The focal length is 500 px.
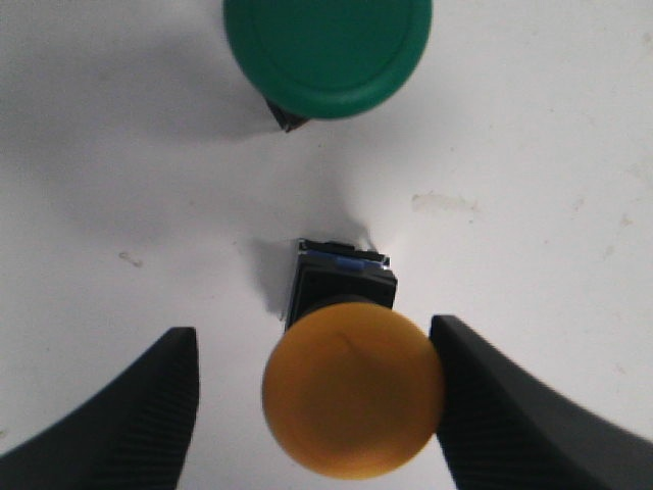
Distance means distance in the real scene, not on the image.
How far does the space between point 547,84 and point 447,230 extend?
6.2cm

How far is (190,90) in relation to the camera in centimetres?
16.4

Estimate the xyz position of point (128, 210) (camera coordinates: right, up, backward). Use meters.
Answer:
(-0.067, 0.004, -0.170)

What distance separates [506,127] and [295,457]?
0.418 ft

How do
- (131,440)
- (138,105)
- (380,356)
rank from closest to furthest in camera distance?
1. (131,440)
2. (380,356)
3. (138,105)

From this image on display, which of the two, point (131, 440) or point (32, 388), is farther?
point (32, 388)

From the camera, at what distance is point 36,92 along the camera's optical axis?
0.162 m

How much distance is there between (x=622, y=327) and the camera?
0.187 meters

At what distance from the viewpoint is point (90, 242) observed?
17.1 cm

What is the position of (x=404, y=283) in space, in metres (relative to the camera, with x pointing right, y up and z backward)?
(0.028, -0.022, -0.178)

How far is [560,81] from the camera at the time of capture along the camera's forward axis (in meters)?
0.177

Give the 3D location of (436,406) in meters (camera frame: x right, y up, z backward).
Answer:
(0.023, -0.038, -0.104)

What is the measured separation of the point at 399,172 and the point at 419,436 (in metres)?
0.092

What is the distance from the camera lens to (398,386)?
10.2 centimetres

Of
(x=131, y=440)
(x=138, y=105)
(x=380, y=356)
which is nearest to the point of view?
(x=131, y=440)

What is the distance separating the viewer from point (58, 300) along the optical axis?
0.570 feet

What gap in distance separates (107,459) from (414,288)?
0.413 ft

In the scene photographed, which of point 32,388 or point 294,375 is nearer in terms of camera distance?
point 294,375

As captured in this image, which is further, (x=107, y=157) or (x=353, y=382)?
(x=107, y=157)

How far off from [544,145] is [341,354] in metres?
0.118

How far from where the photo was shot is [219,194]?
0.170 meters

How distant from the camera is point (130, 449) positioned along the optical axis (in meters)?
0.077

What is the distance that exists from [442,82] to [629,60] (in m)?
0.069
